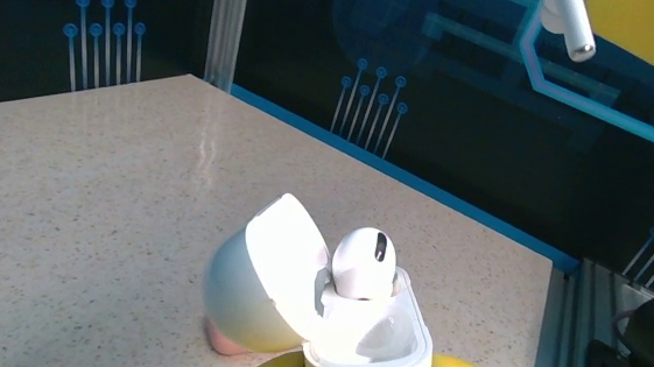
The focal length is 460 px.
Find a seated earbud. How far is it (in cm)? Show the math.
Pixel: (363, 263)
Opposite edges: (332, 263), (395, 263)
Apparent size = 395 − 332 = 63 px
Physical size ≈ 1.4 cm
Depth = focal length × physical size / apparent size = 460 × 1.4 / 63 = 10.2 cm
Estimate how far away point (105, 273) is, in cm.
39.6
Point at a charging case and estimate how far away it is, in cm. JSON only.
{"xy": [273, 300], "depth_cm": 6.4}
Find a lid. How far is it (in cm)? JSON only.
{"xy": [262, 273], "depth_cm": 6.6}
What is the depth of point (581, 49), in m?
0.109
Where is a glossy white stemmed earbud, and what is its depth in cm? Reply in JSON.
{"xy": [563, 2], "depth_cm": 11.0}
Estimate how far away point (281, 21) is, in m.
0.792
